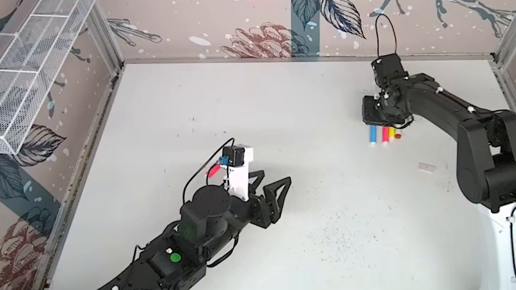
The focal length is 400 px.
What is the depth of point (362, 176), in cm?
98.0
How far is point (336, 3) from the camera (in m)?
1.145
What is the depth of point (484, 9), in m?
1.154
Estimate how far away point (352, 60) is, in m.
1.275
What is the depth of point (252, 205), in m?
0.688
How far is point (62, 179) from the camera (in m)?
1.003
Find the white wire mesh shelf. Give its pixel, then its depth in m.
(39, 40), 0.848 m
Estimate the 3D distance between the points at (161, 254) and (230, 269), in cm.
29.3
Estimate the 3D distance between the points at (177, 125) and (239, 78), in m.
0.234
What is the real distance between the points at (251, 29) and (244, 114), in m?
0.265
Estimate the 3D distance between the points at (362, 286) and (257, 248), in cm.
23.2
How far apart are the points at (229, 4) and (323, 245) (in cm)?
68.0
